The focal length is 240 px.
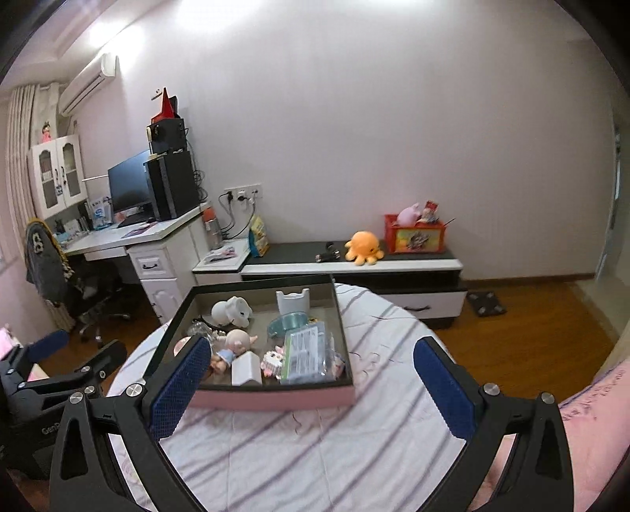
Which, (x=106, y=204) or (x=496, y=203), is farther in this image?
(x=106, y=204)

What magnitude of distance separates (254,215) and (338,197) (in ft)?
1.687

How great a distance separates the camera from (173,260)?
1.118 metres

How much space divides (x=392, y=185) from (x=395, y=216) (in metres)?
0.191

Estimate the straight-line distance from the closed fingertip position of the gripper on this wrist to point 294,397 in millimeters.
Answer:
166

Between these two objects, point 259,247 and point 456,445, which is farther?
point 259,247

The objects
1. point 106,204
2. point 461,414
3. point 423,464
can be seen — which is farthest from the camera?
point 106,204

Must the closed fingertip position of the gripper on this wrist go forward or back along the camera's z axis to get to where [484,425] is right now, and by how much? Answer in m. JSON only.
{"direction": "back", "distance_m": 0.082}

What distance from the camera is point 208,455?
0.208 metres

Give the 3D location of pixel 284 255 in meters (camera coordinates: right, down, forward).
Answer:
(-0.147, -0.083, 1.384)

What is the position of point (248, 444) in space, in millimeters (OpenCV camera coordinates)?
(-74, 207, 228)

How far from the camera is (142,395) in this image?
0.060 metres

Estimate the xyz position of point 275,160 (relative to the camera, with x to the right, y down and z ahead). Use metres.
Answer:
(-0.203, -0.640, 1.307)

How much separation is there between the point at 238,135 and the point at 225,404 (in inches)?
55.88

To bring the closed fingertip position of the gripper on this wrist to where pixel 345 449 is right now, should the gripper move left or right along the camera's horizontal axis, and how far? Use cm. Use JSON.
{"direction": "right", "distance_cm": 3.8}

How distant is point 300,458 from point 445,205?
5.010 feet

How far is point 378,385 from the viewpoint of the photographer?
0.288 meters

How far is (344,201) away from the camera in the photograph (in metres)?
1.387

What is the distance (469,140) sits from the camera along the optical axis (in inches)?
43.02

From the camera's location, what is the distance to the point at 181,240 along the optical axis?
3.868 feet

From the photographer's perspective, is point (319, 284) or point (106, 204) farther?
point (106, 204)

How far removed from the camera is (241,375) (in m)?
0.287

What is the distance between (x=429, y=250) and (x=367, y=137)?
0.721 m

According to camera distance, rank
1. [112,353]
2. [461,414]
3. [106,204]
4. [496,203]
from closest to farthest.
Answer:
[461,414]
[112,353]
[496,203]
[106,204]

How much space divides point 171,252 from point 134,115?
121.9 cm

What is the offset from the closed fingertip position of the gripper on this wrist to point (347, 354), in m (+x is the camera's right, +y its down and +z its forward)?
(0.044, 0.065, 0.150)

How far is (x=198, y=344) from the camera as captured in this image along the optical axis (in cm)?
9.8
